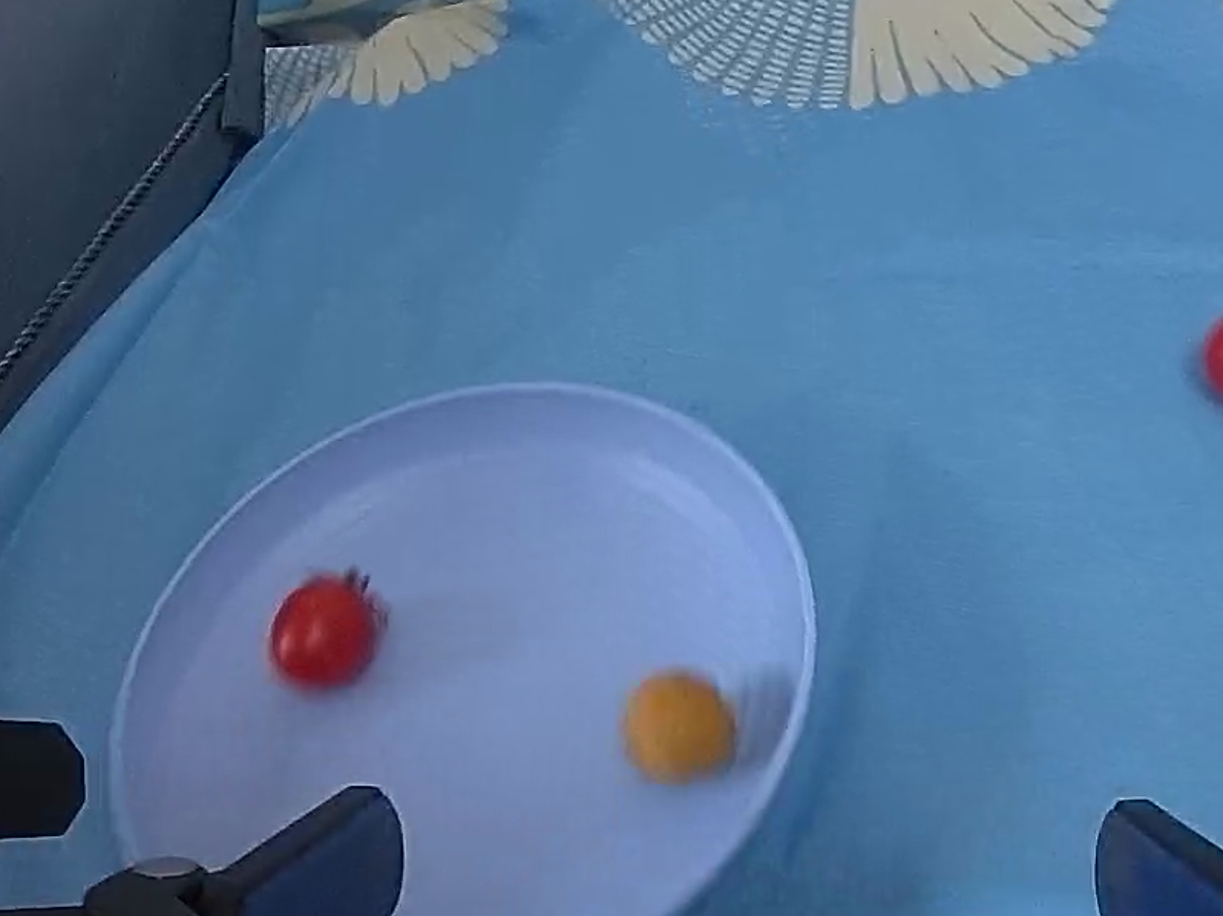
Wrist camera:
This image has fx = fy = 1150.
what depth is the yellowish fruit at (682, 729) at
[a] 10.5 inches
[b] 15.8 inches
[a]
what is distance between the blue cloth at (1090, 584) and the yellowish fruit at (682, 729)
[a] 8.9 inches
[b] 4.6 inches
[b]
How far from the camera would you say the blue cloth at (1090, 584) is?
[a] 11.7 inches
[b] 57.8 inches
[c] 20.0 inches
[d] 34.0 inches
[a]
